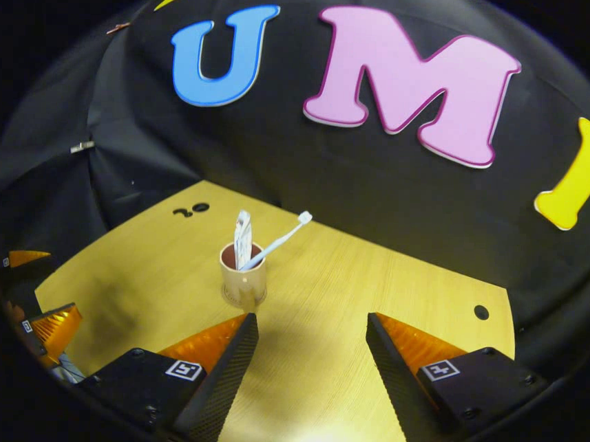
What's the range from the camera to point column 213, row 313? roughly 0.346 meters
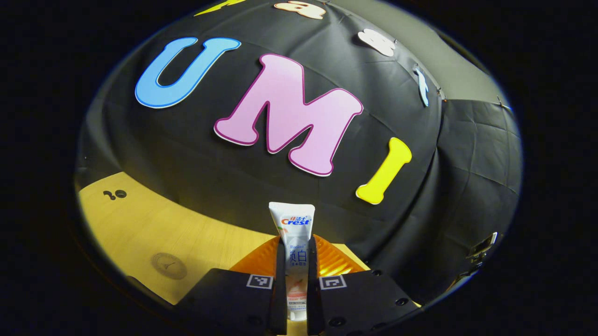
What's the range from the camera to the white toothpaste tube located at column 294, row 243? roughly 0.119 meters
